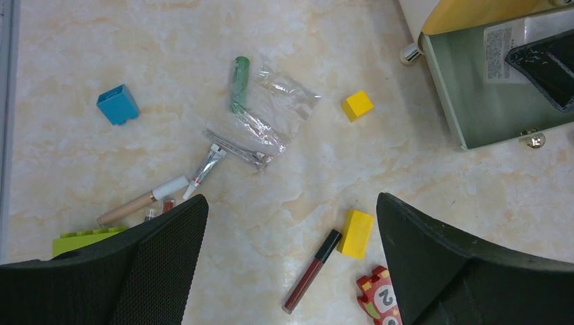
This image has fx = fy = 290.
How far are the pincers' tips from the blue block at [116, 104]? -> Approximately 27.5 cm.
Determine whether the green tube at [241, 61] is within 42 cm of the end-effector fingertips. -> Yes.
